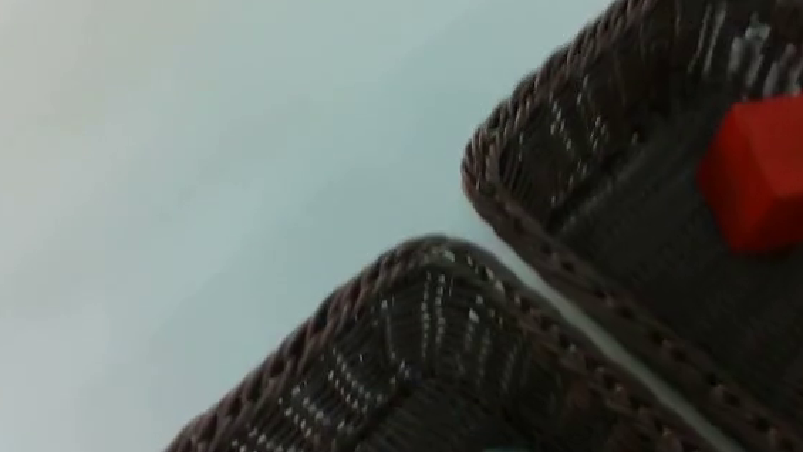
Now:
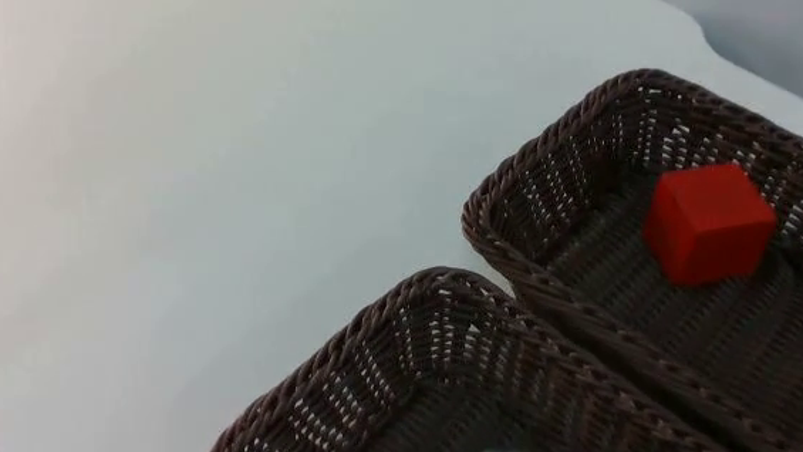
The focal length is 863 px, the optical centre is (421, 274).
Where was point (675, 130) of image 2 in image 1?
[750, 29]
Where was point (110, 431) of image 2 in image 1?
[16, 426]
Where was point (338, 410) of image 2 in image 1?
[298, 425]
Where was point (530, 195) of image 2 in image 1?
[554, 126]
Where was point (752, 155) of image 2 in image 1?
out of view
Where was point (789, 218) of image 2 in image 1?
out of view
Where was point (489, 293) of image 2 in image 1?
[496, 276]
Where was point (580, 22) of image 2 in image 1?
out of view
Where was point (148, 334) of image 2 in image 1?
[62, 295]
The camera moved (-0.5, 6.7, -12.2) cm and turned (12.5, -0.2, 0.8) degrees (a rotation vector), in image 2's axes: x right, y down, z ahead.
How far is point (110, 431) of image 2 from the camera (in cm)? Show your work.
In image 1: (16, 426)
Lens distortion: small
Without the rotation = (16, 426) rotated by (-12.5, 0.2, -0.8) degrees = (-3, 637)
Disparity in y = 637 - 431 = 206 px
Pixels from centre = 637 - 274 = 363 px
Depth = (focal length * move down - pixels from centre * move ahead) / disparity = (863 * 6.7 - 363 * (-12.2)) / 206 = (5782.1 - (-4428.6)) / 206 = 10210.7 / 206 = 49.6 cm
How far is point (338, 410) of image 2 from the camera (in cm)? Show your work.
In image 1: (298, 425)
Lens distortion: small
Without the rotation = (298, 425) rotated by (-12.5, 0.2, -0.8) degrees = (297, 632)
Disparity in y = 632 - 410 = 222 px
Pixels from centre = 632 - 274 = 358 px
Depth = (focal length * move down - pixels from centre * move ahead) / disparity = (863 * 6.7 - 358 * (-12.2)) / 222 = (5782.1 - (-4367.6)) / 222 = 10149.7 / 222 = 45.7 cm
